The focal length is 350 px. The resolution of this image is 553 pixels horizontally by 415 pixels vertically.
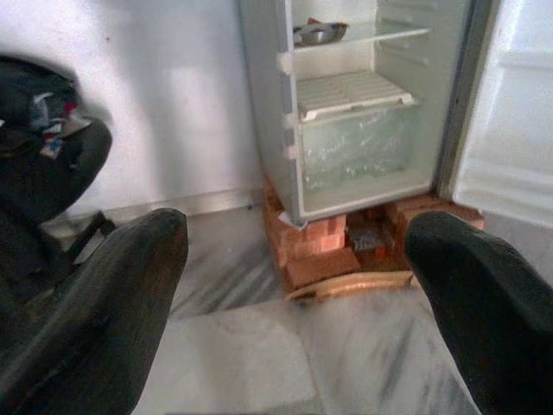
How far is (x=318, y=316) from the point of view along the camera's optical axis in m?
0.959

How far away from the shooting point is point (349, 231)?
1196 millimetres

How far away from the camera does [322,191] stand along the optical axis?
1.006 meters

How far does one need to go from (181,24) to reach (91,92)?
349mm

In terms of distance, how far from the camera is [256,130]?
1226 millimetres

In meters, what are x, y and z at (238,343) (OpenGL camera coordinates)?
(-0.105, -0.358, -0.920)

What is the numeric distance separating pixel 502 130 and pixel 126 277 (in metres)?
0.903

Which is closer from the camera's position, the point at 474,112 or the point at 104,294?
the point at 104,294

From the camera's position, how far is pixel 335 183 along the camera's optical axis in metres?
1.026

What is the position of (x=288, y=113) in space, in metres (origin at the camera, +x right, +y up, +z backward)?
(0.020, 0.202, -0.766)

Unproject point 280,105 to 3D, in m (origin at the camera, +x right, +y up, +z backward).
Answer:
(0.003, 0.220, -0.770)

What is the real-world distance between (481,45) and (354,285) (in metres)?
0.647

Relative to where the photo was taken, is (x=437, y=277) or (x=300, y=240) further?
(x=300, y=240)

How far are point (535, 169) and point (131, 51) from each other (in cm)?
109.9

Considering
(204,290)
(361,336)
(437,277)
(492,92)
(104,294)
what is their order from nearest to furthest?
(104,294)
(437,277)
(492,92)
(361,336)
(204,290)

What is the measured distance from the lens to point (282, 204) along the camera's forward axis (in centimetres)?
103.4

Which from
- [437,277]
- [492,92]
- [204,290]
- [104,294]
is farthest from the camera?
[204,290]

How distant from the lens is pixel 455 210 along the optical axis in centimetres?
96.2

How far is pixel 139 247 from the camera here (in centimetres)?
7.4

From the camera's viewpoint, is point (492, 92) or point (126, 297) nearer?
point (126, 297)

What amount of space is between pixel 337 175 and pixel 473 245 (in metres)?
0.961

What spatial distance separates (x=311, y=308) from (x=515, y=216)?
1.809ft

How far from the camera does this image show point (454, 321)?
3.10 inches
